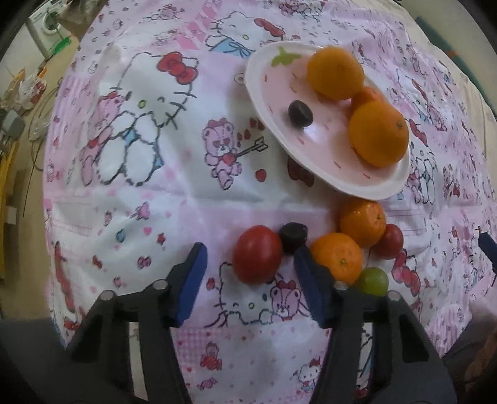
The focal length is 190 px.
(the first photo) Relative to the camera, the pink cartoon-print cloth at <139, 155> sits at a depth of 4.6 inches.
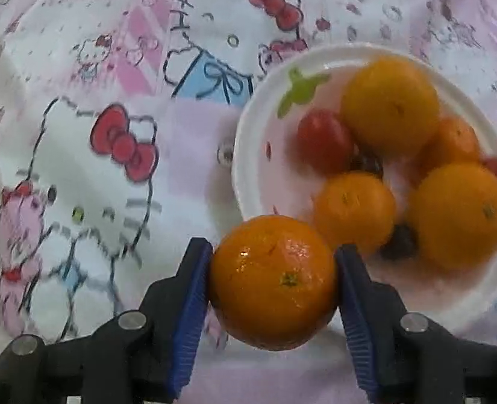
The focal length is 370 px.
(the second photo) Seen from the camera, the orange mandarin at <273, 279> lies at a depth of 4.0 inches.
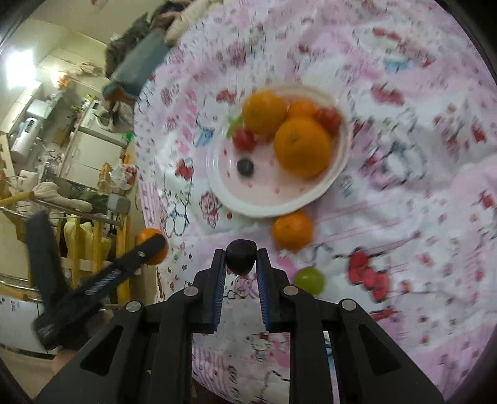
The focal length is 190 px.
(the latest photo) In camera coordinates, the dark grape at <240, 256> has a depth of 4.6 inches.
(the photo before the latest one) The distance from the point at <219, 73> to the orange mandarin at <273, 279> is 6.4 inches.
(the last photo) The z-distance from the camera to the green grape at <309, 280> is 6.5 inches.
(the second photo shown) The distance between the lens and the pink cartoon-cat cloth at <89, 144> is 7.4 inches.
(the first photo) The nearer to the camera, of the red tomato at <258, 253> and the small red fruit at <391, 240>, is the red tomato.
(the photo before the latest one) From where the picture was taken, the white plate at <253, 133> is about 8.1 inches away.
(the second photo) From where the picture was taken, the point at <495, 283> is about 7.3 inches away.
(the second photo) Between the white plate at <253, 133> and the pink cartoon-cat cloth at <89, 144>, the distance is 3.6 inches.
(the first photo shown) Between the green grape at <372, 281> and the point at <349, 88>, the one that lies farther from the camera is the point at <349, 88>.
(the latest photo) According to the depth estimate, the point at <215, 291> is 3.1 inches from the camera.
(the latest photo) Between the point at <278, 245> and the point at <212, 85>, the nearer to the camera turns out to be the point at <278, 245>.
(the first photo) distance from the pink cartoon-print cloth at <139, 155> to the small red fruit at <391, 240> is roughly 8.4 inches
